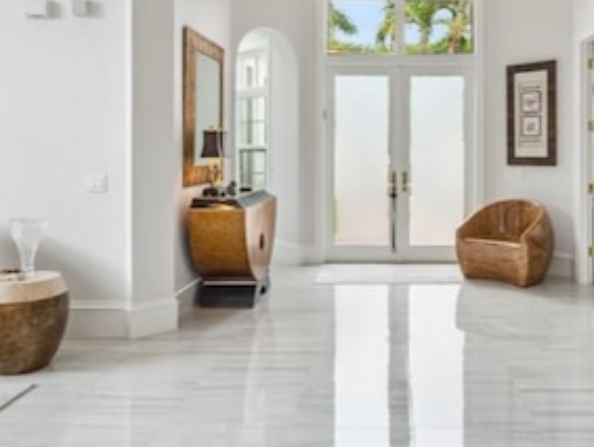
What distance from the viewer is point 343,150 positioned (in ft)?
27.0

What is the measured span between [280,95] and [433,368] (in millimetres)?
4671

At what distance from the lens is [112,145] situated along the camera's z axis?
5.13m

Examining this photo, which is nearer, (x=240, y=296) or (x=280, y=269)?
(x=240, y=296)

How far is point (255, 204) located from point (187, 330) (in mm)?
1275

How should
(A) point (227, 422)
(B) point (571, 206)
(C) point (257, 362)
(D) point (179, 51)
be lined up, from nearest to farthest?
1. (A) point (227, 422)
2. (C) point (257, 362)
3. (D) point (179, 51)
4. (B) point (571, 206)

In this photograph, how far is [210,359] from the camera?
476cm

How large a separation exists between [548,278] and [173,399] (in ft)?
14.5

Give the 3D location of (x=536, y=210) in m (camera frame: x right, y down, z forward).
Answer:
(2.43, -0.12, 7.04)

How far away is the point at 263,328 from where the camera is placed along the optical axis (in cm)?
550

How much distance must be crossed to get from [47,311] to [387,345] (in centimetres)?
214

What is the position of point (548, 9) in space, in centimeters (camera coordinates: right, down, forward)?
(261, -221, 699)

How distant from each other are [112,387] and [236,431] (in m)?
1.03

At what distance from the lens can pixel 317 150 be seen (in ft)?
26.8

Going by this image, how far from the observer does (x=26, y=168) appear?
521cm

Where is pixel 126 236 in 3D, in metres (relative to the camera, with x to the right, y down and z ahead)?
(-1.14, 0.07, 5.19)

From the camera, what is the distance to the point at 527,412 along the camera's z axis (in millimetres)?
3664

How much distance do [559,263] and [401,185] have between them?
1974 mm

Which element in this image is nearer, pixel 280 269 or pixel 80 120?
pixel 80 120

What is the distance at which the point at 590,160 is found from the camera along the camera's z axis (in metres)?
6.71

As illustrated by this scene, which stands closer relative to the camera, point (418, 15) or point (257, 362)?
point (257, 362)

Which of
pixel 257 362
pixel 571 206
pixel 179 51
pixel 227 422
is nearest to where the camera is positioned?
pixel 227 422

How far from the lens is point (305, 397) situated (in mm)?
4024
